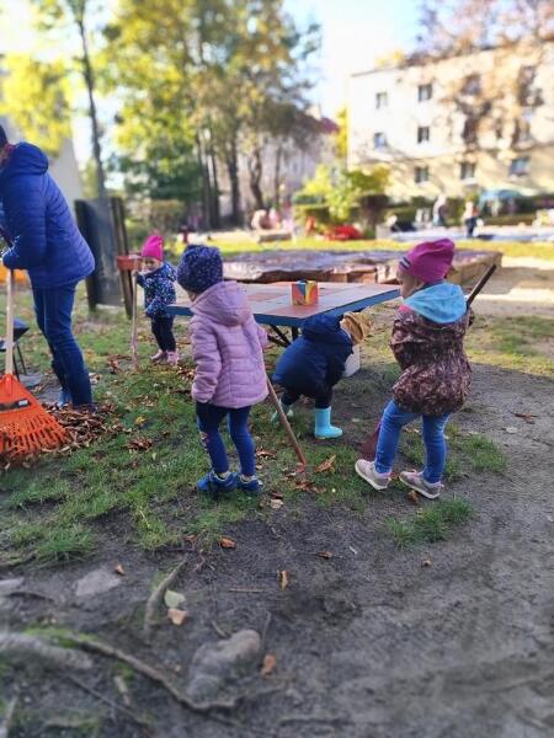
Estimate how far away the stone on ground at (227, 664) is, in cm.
206.2
